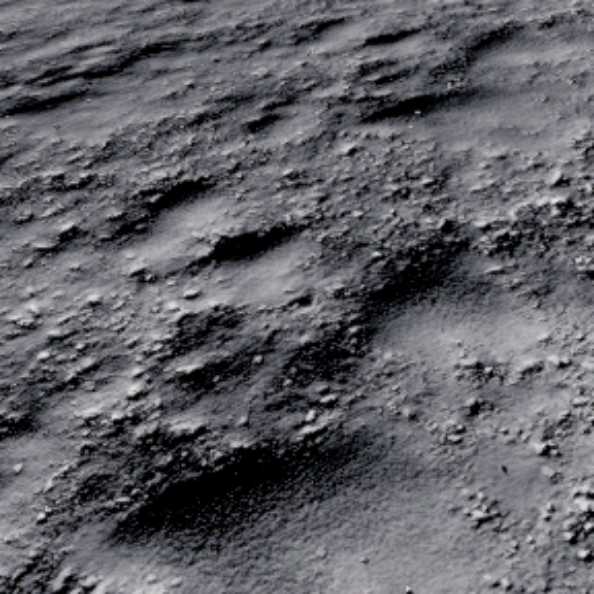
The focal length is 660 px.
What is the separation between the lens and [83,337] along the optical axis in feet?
12.9

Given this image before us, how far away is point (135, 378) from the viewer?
3.58 meters

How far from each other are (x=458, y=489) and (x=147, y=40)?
7715 mm

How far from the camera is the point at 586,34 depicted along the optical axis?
22.0ft

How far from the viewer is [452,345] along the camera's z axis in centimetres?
349

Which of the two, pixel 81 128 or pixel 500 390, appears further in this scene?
pixel 81 128

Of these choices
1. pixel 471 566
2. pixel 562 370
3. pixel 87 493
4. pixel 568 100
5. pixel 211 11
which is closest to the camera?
pixel 471 566

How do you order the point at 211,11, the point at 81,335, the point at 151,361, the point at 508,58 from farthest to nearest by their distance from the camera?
the point at 211,11, the point at 508,58, the point at 81,335, the point at 151,361

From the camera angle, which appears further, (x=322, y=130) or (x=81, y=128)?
(x=81, y=128)

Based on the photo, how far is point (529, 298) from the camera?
12.2ft

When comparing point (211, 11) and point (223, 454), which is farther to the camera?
point (211, 11)

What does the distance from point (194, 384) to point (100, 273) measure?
4.57ft

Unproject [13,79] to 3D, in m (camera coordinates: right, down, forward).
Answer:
(-3.60, -2.77, 8.12)

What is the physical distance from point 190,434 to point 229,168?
2.80 m

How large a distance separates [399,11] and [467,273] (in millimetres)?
5440

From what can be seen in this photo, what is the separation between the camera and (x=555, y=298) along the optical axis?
368cm

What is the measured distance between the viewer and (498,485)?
2802mm

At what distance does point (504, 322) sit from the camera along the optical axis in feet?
11.7

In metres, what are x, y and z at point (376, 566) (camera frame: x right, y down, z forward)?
(0.30, 1.03, 2.59)

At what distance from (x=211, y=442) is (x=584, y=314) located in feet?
6.72

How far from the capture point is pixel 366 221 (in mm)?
4518

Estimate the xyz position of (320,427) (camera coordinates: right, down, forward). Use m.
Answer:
(0.11, 0.62, 3.16)

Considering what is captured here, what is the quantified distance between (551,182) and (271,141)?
233 centimetres
